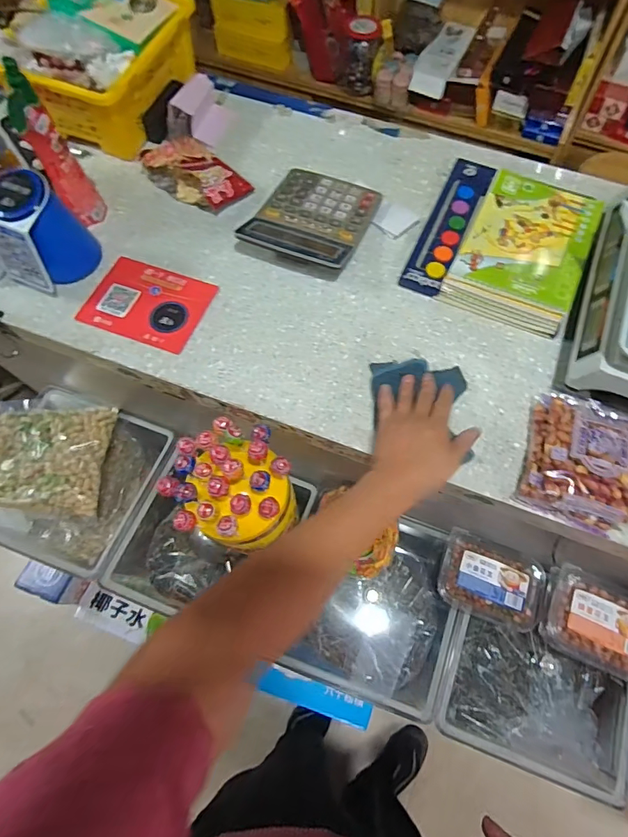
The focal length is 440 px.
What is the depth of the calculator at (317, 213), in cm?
65.4
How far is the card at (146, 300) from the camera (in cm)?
61.0
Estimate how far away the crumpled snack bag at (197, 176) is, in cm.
68.1
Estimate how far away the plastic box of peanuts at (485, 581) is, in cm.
73.2
